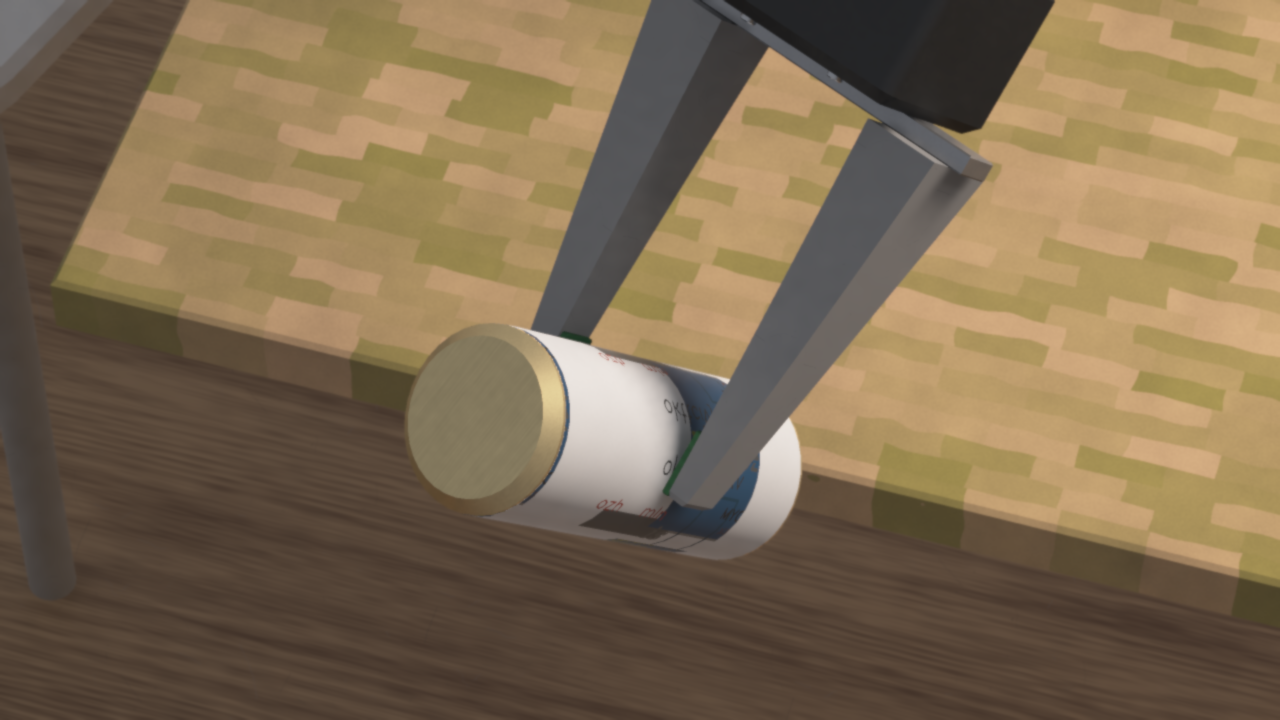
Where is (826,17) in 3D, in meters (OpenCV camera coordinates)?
(0.051, -0.094, 1.240)

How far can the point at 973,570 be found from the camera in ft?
8.793

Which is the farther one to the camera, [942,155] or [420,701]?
[420,701]

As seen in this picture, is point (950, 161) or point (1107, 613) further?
point (1107, 613)

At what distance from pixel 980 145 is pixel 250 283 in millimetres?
282

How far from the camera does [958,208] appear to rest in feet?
4.118

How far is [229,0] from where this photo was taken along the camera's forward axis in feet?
5.787

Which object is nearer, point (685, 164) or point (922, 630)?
point (685, 164)

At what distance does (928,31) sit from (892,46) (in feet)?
0.035

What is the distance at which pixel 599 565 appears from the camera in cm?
268.0

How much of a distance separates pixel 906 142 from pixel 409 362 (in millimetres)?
452

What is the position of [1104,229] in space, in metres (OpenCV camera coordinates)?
(0.174, -0.049, 1.698)

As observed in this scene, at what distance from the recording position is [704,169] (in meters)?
1.714

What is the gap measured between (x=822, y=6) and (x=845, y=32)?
11mm

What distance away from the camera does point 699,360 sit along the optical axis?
1660 mm

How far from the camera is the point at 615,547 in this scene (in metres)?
2.688

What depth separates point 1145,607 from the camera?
8.744ft
